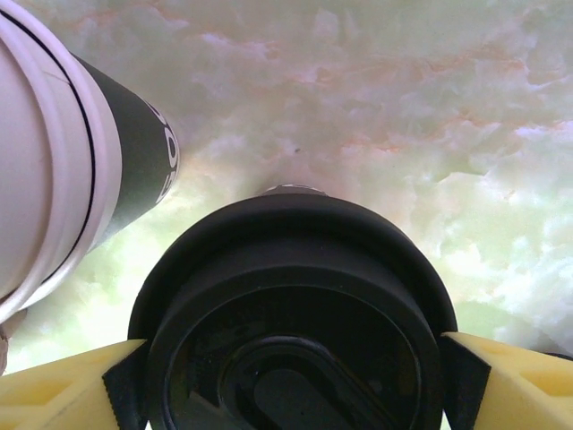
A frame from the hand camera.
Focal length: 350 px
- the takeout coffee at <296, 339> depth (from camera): 0.085 m.
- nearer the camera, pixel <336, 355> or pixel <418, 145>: Pixel <336, 355>.
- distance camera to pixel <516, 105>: 0.188 m.
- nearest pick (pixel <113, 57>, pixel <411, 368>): Pixel <411, 368>.
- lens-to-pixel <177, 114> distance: 0.191 m.
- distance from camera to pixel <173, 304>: 0.085 m.
